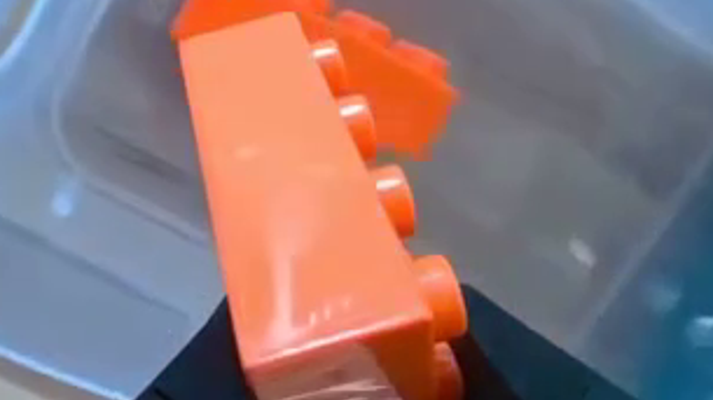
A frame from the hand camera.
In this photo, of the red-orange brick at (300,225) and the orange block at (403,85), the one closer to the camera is the red-orange brick.
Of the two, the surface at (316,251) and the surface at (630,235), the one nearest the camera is the surface at (316,251).
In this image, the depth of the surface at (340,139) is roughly 0.104 meters.
